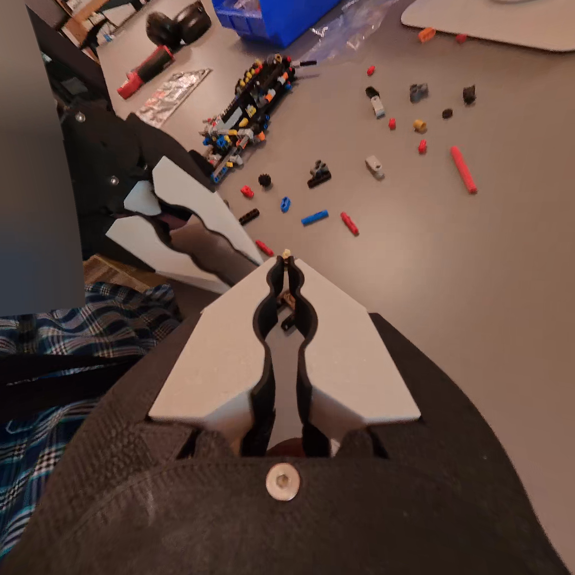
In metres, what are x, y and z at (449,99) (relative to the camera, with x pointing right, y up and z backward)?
(0.142, 0.165, -0.249)

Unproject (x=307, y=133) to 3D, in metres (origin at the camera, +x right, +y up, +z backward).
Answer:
(0.022, 0.170, -0.311)

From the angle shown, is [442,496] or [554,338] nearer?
[442,496]

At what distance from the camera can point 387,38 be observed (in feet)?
1.097

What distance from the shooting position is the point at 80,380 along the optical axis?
156 millimetres

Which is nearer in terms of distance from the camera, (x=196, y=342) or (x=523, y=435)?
(x=196, y=342)

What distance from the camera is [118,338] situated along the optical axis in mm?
212

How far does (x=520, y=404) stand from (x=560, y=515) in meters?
0.042

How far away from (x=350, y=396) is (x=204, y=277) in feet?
0.524

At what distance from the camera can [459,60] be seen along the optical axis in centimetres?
26.6

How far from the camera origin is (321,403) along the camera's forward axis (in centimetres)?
7.0

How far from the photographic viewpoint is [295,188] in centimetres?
27.8

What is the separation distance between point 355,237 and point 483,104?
15.3 cm

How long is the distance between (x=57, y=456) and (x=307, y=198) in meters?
0.249

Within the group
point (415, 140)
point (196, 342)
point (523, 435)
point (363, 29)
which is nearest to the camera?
point (196, 342)

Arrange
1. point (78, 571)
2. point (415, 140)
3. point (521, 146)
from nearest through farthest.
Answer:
point (78, 571) → point (521, 146) → point (415, 140)

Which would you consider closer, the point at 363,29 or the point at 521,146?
the point at 521,146

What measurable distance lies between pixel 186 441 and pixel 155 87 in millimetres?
784

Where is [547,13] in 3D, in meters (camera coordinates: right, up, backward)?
(0.222, 0.235, -0.243)

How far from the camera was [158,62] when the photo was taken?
25.91 inches

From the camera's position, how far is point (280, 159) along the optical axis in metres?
0.311

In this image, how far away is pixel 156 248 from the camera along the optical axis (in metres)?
0.198

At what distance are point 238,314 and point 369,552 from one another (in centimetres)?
6.6
